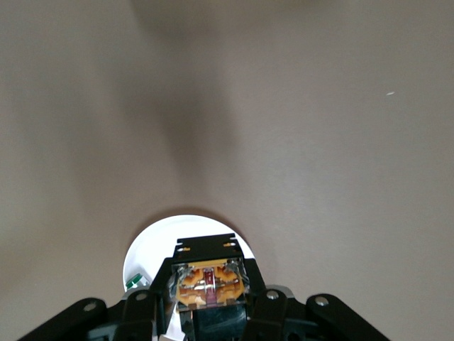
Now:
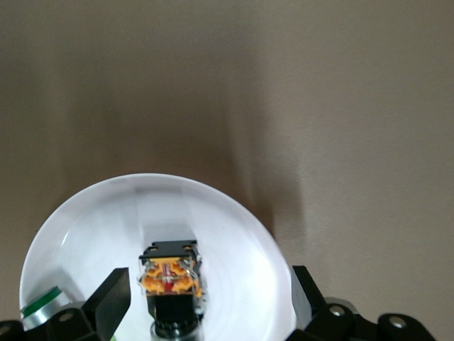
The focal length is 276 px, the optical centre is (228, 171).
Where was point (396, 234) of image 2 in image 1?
[307, 233]
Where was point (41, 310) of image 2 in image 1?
[135, 285]
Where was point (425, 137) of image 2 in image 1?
[315, 184]
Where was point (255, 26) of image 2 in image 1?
[224, 139]
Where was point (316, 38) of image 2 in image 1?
[254, 142]
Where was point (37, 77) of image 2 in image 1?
[120, 172]
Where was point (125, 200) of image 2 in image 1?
[169, 228]
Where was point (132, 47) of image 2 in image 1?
[165, 153]
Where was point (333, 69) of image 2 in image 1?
[264, 155]
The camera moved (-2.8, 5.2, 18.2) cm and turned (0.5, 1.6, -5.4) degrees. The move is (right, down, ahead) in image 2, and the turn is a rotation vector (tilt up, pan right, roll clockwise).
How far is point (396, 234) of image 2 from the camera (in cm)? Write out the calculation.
Same point in image 1: (307, 233)
Lens distortion: small
Corrected for the turn = (307, 233) rotated by (-0.5, -1.6, 5.4) degrees = (293, 242)
Disparity in x = 293 − 396 = -103 px
Pixels from centre = 293 − 228 = 65 px
Depth = (focal length × move right − pixels from centre × move ahead) ÷ disparity = (276 × (-2.8) − 65 × 18.2) ÷ (-103) = (-772.8 − 1183) ÷ (-103) = -1955.8 ÷ (-103) = 19.0 cm
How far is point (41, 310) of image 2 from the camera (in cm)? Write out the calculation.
Same point in image 1: (135, 285)
Lens distortion: small
Corrected for the turn = (135, 285) rotated by (-0.5, -1.6, 5.4) degrees = (115, 279)
Disparity in x = 115 − 41 = 74 px
Pixels from centre = 115 − 228 = -113 px
Depth = (focal length × move right − pixels from centre × move ahead) ÷ disparity = (276 × (-2.8) − (-113) × 18.2) ÷ 74 = (-772.8 − (-2056.6)) ÷ 74 = 1283.8 ÷ 74 = 17.3 cm
